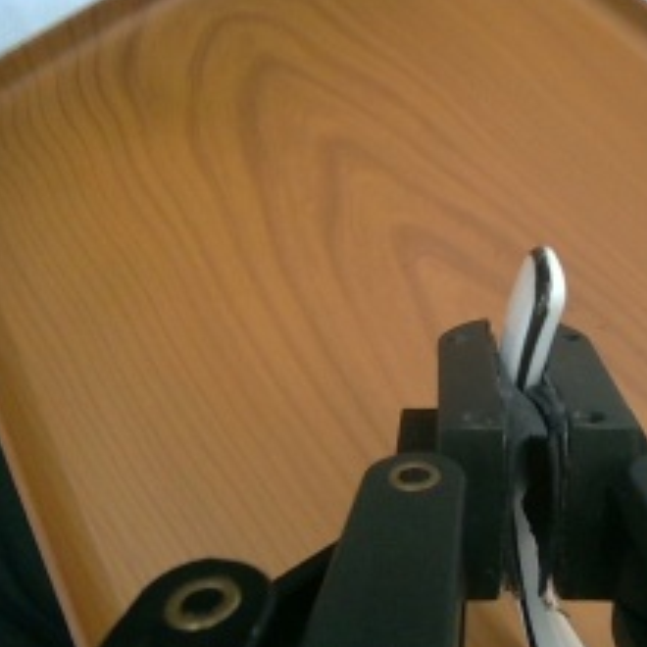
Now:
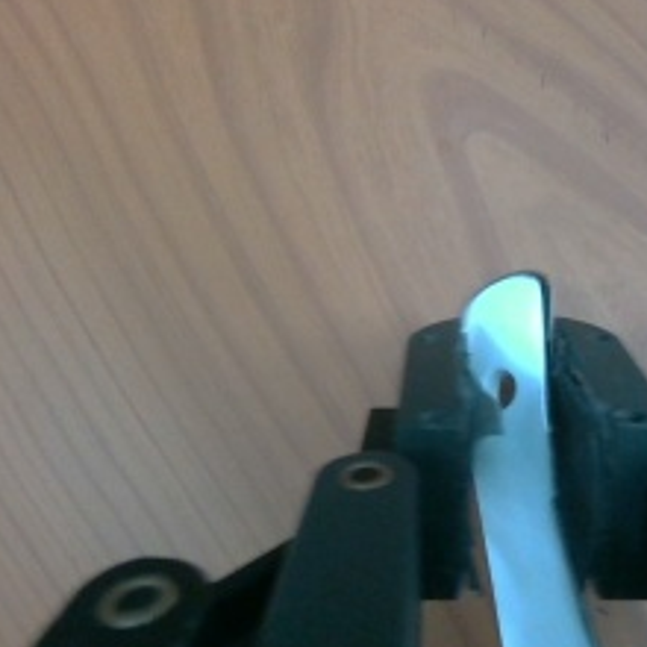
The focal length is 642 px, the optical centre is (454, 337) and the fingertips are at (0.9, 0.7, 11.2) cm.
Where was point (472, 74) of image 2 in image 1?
[419, 224]
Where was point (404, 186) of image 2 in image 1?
[381, 290]
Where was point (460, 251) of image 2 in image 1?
[414, 326]
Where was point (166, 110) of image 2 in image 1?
[243, 256]
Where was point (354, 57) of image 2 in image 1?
[351, 219]
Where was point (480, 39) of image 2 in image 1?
[423, 204]
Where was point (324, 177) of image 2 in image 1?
[335, 288]
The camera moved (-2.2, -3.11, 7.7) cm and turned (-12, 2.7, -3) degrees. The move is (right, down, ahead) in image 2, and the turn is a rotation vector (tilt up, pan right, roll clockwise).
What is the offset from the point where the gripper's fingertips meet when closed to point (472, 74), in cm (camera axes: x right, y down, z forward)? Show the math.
In image 1: (419, 224)
Lens distortion: small
Without the rotation = (419, 224) rotated by (12, -2.7, 3) degrees = (395, 75)
Parallax in x = 395 - 472 = -77 px
Pixels from centre = 395 - 454 = -59 px
Depth = (focal length · move right - pixels from centre · move ahead) / parallax = (642 · (-2.2) - (-59) · 7.7) / (-77) = (-1412.4 - (-454.3)) / (-77) = -958.1 / (-77) = 12.4 cm
Right of the camera = (x - centre x) · depth / focal length = (472 - 454) · 12.4 / 642 = 0.3 cm
Down from the camera = (y - centre y) · depth / focal length = (74 - 337) · 12.4 / 642 = -5.1 cm
Offset = (right, down, depth) - fingertips = (0.3, -5.1, 12.4) - (0.9, 0.7, 11.2) = (-0.6, -5.8, 1.2) cm
Between the fingers? no
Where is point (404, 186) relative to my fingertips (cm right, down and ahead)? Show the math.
In image 1: (381, 290)
Lens distortion: small
Without the rotation = (381, 290) rotated by (12, -2.7, 3) degrees = (353, 145)
Parallax in x = 353 - 404 = -51 px
Pixels from centre = 353 - 454 = -101 px
Depth = (focal length · move right - pixels from centre · move ahead) / parallax = (642 · (-2.2) - (-101) · 7.7) / (-51) = (-1412.4 - (-777.7)) / (-51) = -634.7 / (-51) = 12.4 cm
Right of the camera = (x - centre x) · depth / focal length = (404 - 454) · 12.4 / 642 = -1.0 cm
Down from the camera = (y - centre y) · depth / focal length = (186 - 337) · 12.4 / 642 = -2.9 cm
Offset = (right, down, depth) - fingertips = (-1.0, -2.9, 12.4) - (0.9, 0.7, 11.2) = (-1.9, -3.6, 1.2) cm
Between the fingers? no
